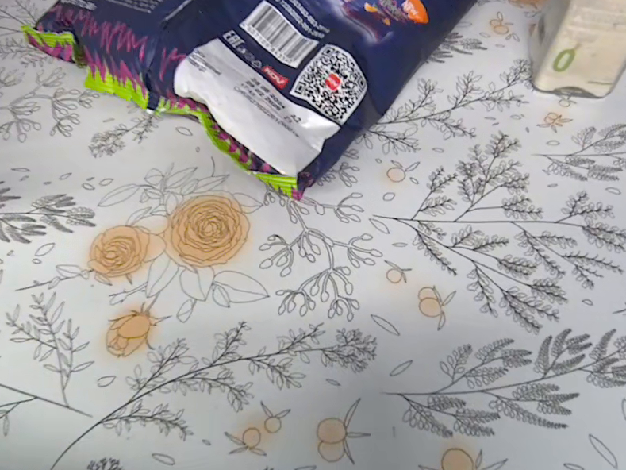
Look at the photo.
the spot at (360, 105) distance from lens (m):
0.265
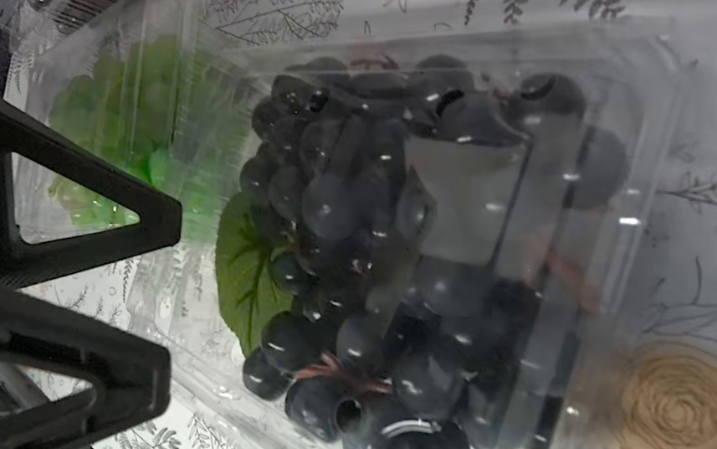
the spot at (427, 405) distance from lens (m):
0.150
